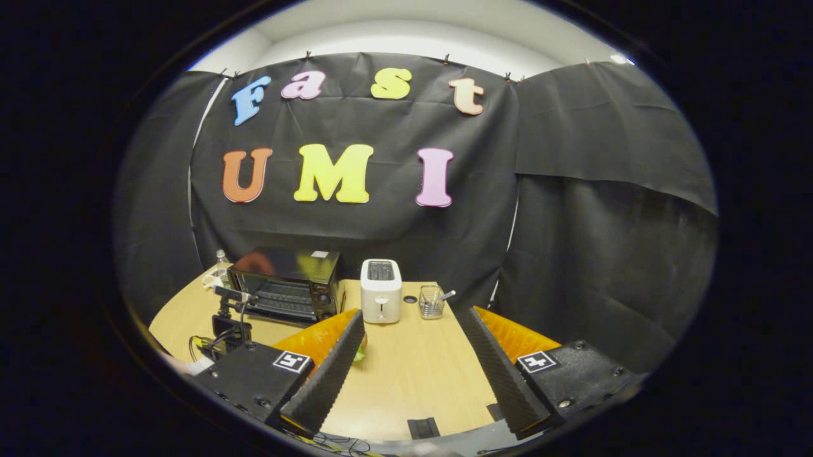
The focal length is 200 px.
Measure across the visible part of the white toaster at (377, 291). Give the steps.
Physical size ≈ 11.6 cm
Edge pixels: (361, 291), (401, 291)
Apparent size = 401 - 361 = 40 px
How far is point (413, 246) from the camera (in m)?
0.976
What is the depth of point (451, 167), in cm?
90.2
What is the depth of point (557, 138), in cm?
61.6
